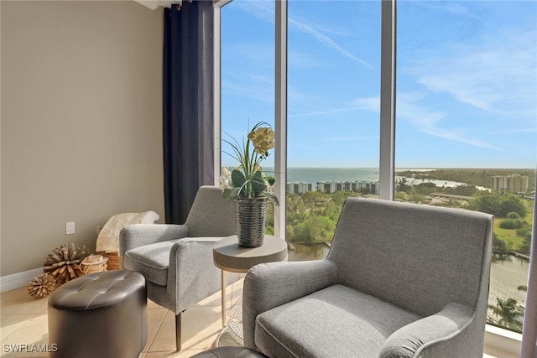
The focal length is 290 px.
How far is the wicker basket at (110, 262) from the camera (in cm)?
270.1
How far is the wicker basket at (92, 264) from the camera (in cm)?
250.2
